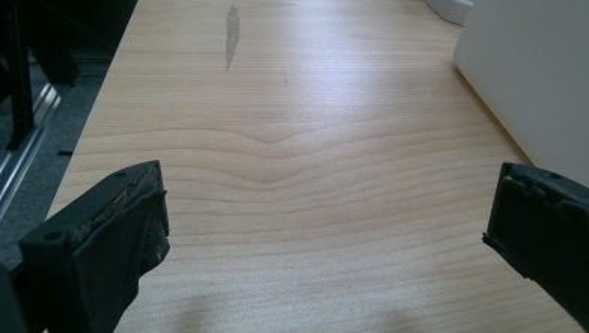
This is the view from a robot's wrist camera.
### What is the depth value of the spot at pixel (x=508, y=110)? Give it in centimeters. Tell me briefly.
18.0 centimetres or so.

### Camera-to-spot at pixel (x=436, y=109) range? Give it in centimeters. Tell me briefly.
I'd say 19.6 centimetres.

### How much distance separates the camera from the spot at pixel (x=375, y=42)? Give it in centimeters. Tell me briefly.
Roughly 24.4 centimetres from the viewpoint.

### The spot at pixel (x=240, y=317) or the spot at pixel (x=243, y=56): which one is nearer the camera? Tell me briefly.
Should be the spot at pixel (x=240, y=317).

